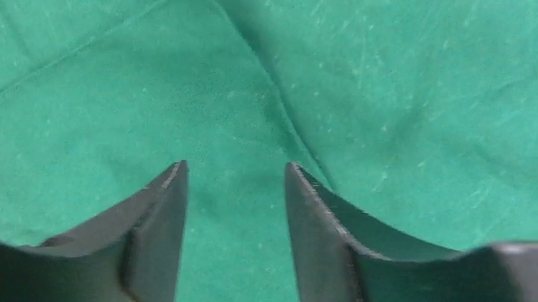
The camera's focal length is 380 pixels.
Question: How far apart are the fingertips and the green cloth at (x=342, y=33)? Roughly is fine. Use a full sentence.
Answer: Distance from the claw tips to the green cloth at (x=342, y=33) is estimated at 9 cm.

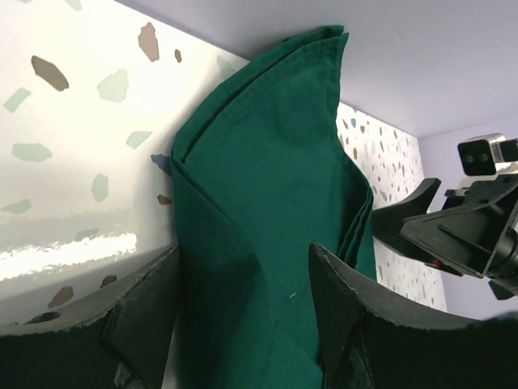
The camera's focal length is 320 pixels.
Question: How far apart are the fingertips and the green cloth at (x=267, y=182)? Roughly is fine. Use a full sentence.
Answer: Distance from the claw tips to the green cloth is estimated at 7 cm.

